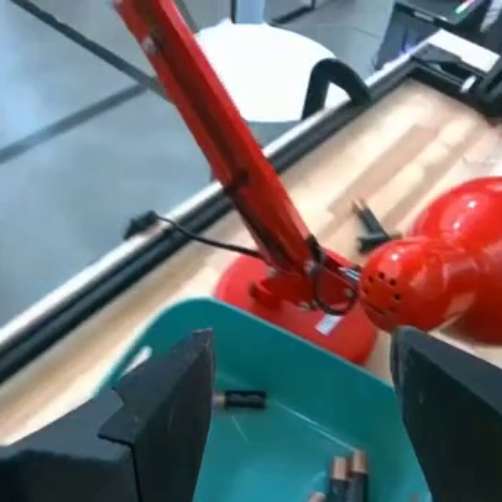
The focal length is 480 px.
<question>Along the line the hand is pointing, how far ahead of the fingertips does the lamp seen at column 365, row 221 lie?</question>
<answer>0.407 m</answer>
<question>What side-to-side motion aligns the claw with the lamp seen at column 365, row 221?</question>
<answer>0.095 m right</answer>
